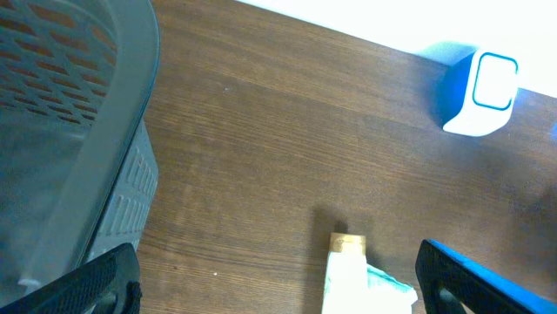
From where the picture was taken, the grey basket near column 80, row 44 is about 20.3 centimeters away.
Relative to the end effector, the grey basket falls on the left.
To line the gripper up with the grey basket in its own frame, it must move 5.7 centimeters up.
